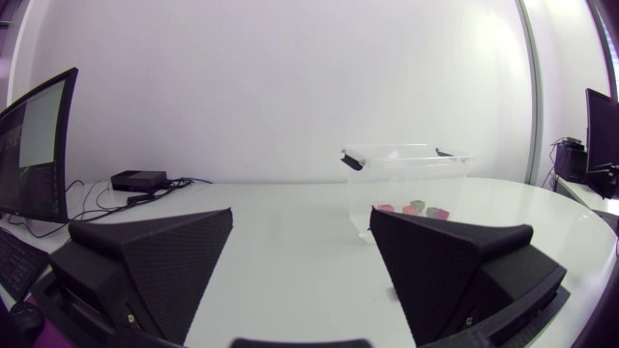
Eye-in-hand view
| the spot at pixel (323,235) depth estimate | 44.7 centimeters |
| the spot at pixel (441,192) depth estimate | 39.5 centimeters |
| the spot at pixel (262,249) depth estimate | 39.3 centimeters |
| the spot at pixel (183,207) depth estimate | 56.6 centimeters |
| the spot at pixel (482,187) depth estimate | 65.6 centimeters |
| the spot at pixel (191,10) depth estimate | 64.3 centimeters |
